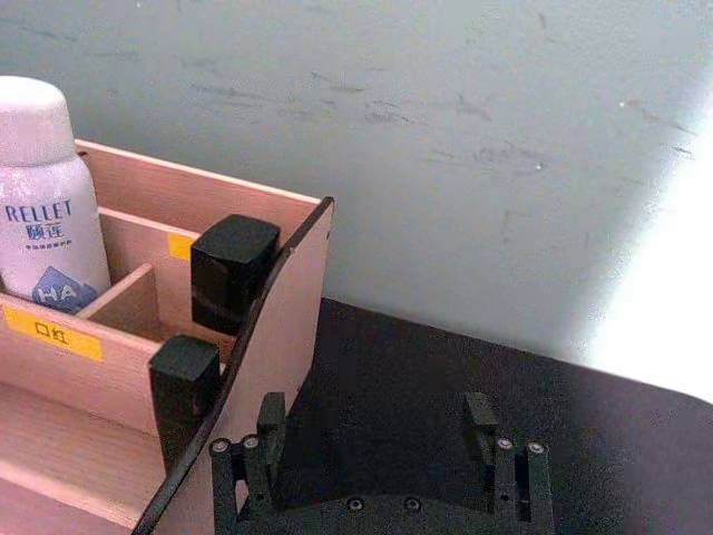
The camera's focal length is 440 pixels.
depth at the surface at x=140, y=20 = 32.8 centimeters
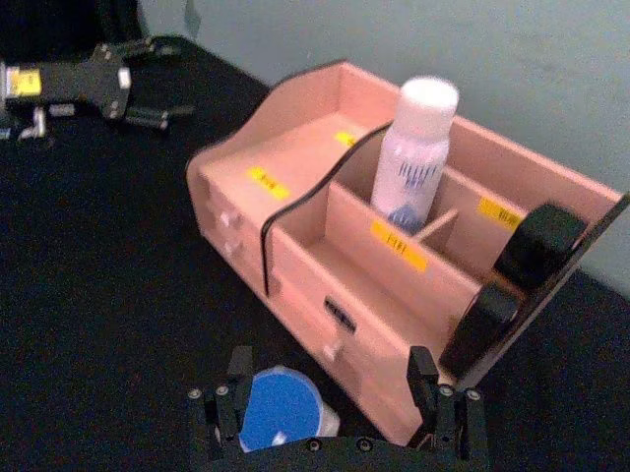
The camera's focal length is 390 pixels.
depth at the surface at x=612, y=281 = 38.4 centimeters
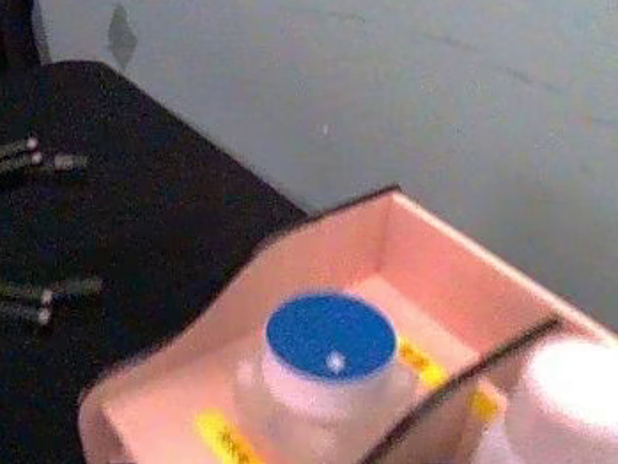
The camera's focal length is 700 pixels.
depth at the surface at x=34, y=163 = 35.9 centimeters
